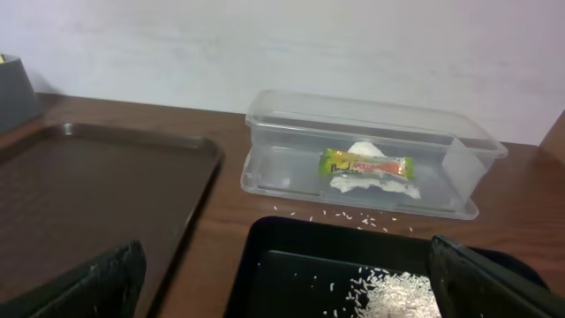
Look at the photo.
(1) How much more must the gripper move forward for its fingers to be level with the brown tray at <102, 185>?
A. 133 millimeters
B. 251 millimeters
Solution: B. 251 millimeters
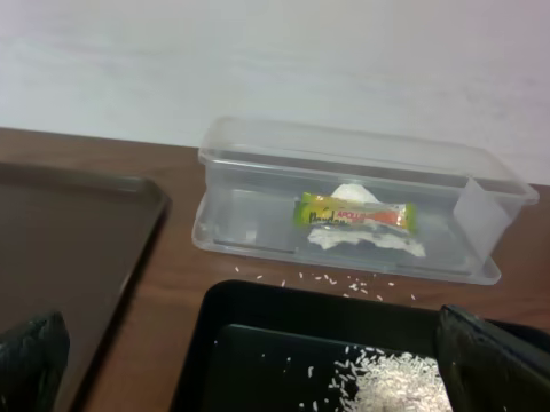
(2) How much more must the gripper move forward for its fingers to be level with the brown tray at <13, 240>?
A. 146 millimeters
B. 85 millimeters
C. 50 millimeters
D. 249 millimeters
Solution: D. 249 millimeters
